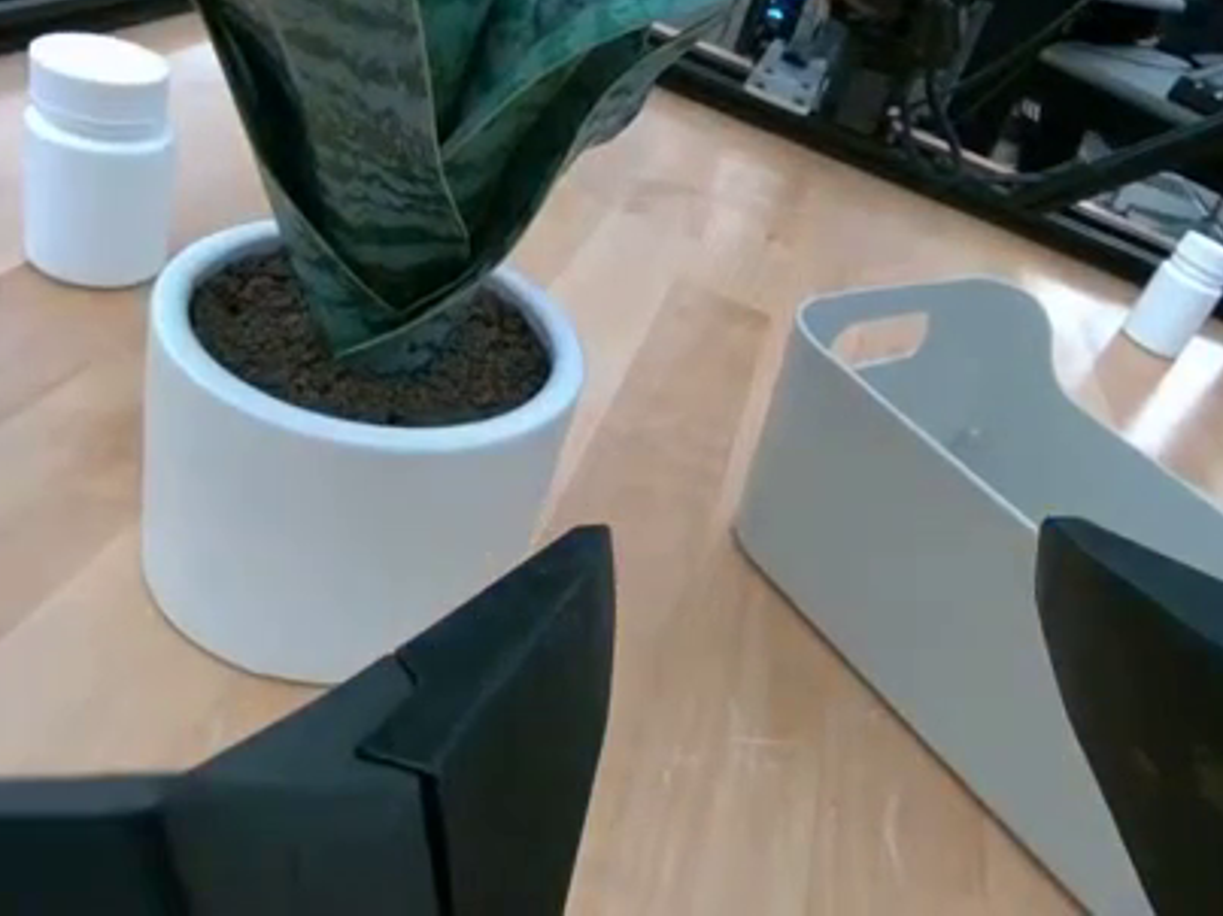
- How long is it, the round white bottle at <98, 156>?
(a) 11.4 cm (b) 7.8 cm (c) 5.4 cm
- (b) 7.8 cm
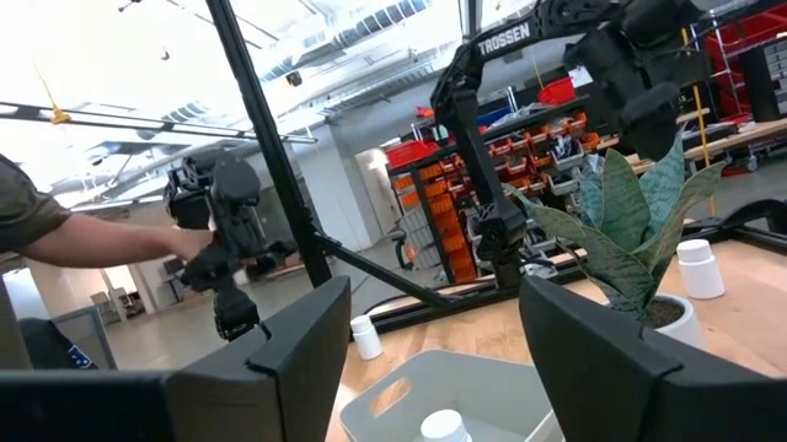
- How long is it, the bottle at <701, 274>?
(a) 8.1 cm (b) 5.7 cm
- (a) 8.1 cm
